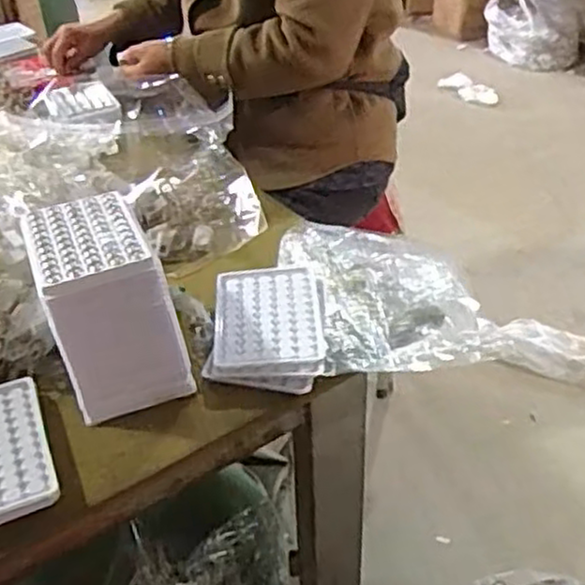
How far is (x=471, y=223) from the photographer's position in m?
2.15

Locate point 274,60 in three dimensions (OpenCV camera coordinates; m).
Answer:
(-0.026, -0.337, 1.022)

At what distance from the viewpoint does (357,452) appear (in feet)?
2.82

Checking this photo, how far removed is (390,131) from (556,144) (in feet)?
5.44

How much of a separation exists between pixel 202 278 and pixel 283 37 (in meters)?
0.43

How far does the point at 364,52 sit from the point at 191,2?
11.00 inches

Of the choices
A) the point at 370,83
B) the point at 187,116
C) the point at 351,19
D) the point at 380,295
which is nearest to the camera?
the point at 380,295

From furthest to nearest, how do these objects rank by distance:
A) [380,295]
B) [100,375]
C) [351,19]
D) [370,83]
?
1. [370,83]
2. [351,19]
3. [380,295]
4. [100,375]

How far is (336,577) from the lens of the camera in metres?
0.99

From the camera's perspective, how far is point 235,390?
2.003ft

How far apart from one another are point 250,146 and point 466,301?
58.4 centimetres

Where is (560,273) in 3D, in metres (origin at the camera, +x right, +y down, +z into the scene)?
(0.714, -0.055, 1.966)

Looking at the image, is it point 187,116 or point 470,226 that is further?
point 470,226

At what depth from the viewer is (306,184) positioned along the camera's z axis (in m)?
1.18

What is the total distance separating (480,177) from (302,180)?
4.535 feet

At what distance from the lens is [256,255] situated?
2.479ft

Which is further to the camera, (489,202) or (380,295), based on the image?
(489,202)

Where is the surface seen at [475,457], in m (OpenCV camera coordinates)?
(0.352, 0.315, 1.442)

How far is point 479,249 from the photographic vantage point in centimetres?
203.2

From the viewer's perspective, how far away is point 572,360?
164.7 centimetres

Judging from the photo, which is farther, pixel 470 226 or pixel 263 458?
pixel 470 226

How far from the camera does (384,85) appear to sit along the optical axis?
120.7 centimetres

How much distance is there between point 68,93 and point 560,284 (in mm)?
1376
